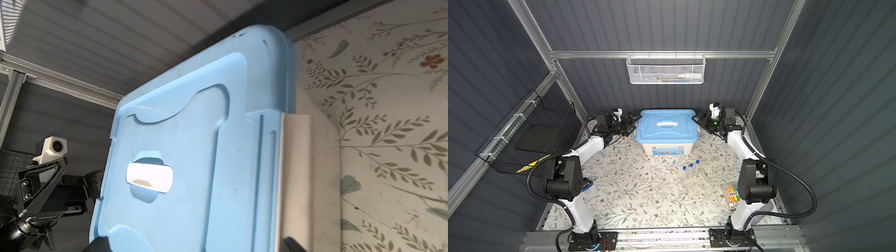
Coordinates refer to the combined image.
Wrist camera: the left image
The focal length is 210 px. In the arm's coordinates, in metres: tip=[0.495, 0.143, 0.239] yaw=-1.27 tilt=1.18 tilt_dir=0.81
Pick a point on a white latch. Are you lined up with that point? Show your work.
White latch: at (293, 199)
Where the gripper would land if lowered vertically: (252, 247)
Error right in the picture ≈ 0.026 m
Error up in the picture ≈ 0.021 m
Picture right, in the arm's axes = (cos(yaw), sin(yaw)) = (cos(-1.27), sin(-1.27)) = (0.296, -0.955)
Picture up, in the arm's axes = (-sin(yaw), cos(yaw)) = (0.955, 0.296)
Move = error right × picture right + error up × picture up = 0.026 × (0.296, -0.955) + 0.021 × (0.955, 0.296) = (0.028, -0.019) m
Goal = tip + move = (0.495, 0.143) + (0.028, -0.019) = (0.523, 0.124) m
Distance to move = √(0.028² + (-0.019)²) = 0.034 m
Lined up (within 0.02 m)? 0.034 ≥ 0.02, so no
